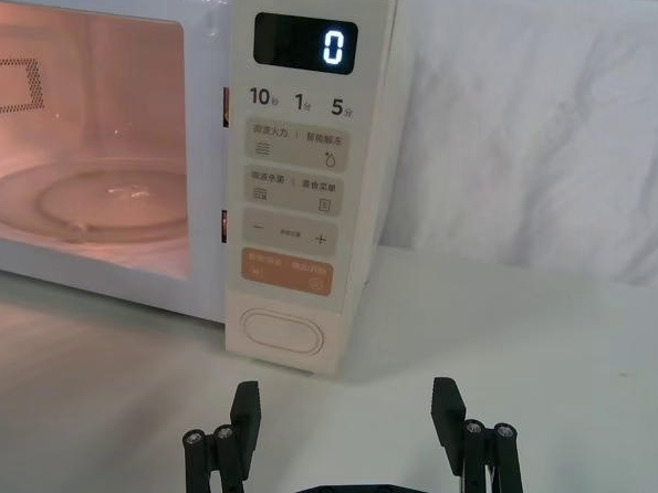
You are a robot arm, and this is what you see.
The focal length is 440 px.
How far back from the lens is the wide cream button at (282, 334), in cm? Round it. approximately 29 cm
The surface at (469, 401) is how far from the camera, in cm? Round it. approximately 31 cm
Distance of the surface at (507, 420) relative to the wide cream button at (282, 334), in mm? approximately 166 mm
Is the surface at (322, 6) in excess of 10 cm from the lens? yes
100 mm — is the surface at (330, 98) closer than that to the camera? no
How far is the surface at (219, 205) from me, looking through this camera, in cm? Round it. approximately 27 cm
